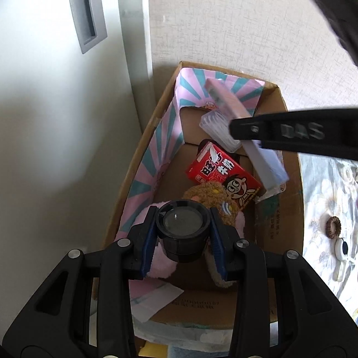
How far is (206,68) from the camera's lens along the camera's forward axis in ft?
0.763

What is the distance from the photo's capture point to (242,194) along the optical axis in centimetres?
20.0

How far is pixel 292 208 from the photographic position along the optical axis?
14.3cm

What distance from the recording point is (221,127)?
0.888 ft

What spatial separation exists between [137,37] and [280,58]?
0.709 ft

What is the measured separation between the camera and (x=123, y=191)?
141 millimetres

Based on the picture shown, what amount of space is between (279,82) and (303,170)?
0.174m

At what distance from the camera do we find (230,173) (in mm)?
193

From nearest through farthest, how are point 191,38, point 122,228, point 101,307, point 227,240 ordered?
point 101,307
point 227,240
point 122,228
point 191,38

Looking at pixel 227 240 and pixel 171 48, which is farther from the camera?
pixel 171 48

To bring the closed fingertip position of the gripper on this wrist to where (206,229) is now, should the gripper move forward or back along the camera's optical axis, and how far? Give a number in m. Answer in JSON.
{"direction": "back", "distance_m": 0.033}

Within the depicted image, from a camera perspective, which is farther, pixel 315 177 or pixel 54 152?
pixel 315 177

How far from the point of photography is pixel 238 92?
0.811 feet

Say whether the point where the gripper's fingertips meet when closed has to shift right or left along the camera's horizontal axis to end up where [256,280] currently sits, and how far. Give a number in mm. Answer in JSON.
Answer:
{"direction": "right", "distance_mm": 28}

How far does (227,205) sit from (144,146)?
0.101m

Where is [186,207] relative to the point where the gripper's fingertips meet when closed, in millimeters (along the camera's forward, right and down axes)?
(-18, 2, -15)

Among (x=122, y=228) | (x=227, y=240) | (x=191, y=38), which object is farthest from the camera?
(x=191, y=38)

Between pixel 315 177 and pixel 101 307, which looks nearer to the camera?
pixel 101 307

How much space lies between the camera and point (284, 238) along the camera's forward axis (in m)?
0.145

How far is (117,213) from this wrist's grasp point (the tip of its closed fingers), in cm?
5.4

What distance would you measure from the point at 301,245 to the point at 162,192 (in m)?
0.187

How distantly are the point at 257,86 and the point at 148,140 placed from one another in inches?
8.16

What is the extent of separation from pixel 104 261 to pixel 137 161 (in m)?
0.104

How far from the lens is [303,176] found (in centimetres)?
26.4

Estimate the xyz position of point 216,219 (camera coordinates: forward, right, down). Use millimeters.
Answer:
(100, 23, 25)

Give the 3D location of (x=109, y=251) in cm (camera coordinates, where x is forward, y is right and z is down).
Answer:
(7.2, -3.4, 3.5)

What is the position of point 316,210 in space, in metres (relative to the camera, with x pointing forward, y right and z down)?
(0.235, 0.255, 0.059)
